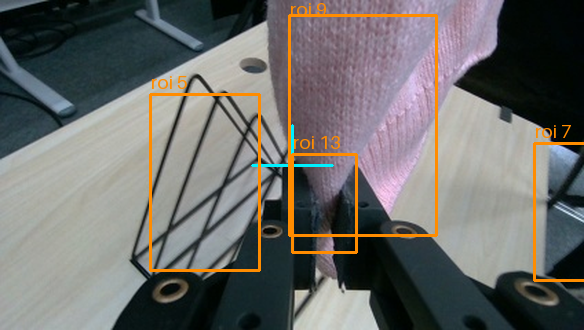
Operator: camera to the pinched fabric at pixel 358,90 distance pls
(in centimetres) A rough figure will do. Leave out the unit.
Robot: 8
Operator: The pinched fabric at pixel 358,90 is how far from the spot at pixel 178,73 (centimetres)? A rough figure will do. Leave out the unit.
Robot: 48
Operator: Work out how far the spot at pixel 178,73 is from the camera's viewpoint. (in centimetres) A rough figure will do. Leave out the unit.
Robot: 49
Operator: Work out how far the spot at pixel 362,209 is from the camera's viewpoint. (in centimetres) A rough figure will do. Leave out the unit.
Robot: 8
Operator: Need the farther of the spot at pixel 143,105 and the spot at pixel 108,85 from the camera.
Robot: spot at pixel 108,85
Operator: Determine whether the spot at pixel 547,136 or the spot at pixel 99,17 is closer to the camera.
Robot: spot at pixel 547,136
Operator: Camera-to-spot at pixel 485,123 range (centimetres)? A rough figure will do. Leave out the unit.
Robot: 56
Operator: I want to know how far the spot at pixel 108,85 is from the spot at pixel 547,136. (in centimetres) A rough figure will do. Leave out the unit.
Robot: 160
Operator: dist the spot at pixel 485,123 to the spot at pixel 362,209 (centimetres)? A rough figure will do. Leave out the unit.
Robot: 60
